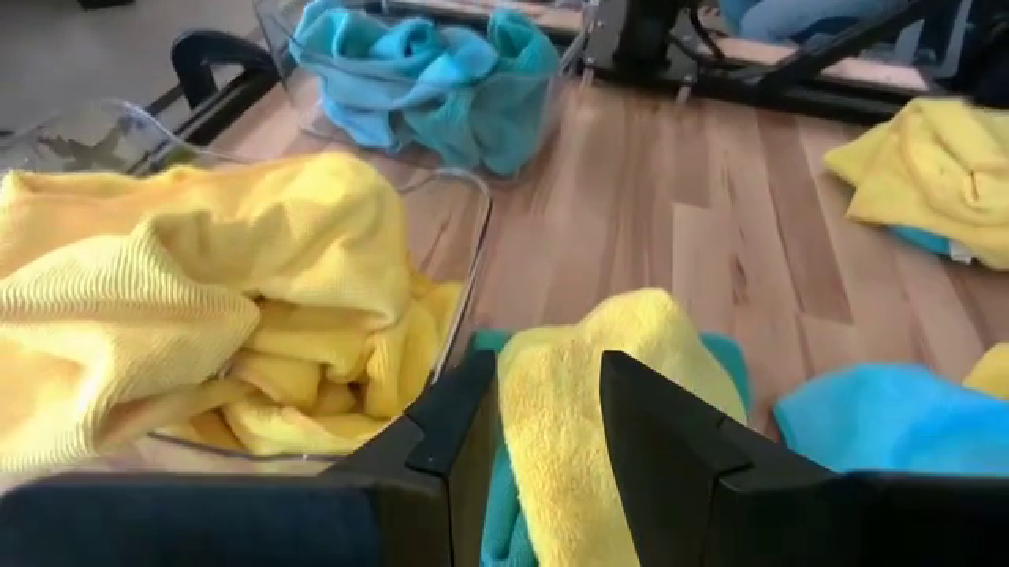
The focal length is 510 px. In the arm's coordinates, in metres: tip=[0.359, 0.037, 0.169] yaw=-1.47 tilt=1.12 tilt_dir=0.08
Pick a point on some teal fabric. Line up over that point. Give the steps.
Teal fabric: pixel (432, 85)
Where the gripper would land: below the image
Gap right in the image ≈ -0.066 m
Gap up in the image ≈ 0.326 m
Image right, in the arm's axes = (cos(yaw), sin(yaw)) = (cos(-1.47), sin(-1.47)) = (0.101, -0.995)
Image up, in the arm's axes = (-sin(yaw), cos(yaw)) = (0.995, 0.101)
Move = gap right × image right + gap up × image up = -0.066 × (0.101, -0.995) + 0.326 × (0.995, 0.101) = (0.318, 0.099) m
Target = tip + move = (0.359, 0.037) + (0.318, 0.099) = (0.677, 0.136) m
Distance to move = √(0.318² + 0.099²) = 0.333 m
Lined up to begin with (within 0.02 m)? 0.333 ≥ 0.02, so no
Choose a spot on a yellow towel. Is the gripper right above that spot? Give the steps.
Yellow towel: pixel (639, 325)
Where the gripper would land: below the image
Gap right in the image ≈ 0.060 m
Gap up in the image ≈ 0.104 m
Image right, in the arm's axes = (cos(yaw), sin(yaw)) = (cos(-1.47), sin(-1.47)) = (0.101, -0.995)
Image up, in the arm's axes = (-sin(yaw), cos(yaw)) = (0.995, 0.101)
Move = gap right × image right + gap up × image up = 0.060 × (0.101, -0.995) + 0.104 × (0.995, 0.101) = (0.110, -0.049) m
Target = tip + move = (0.359, 0.037) + (0.110, -0.049) = (0.469, -0.012) m
Distance to move = √(0.110² + (-0.049)²) = 0.120 m
Lined up (within 0.02 m)? 0.120 ≥ 0.02, so no
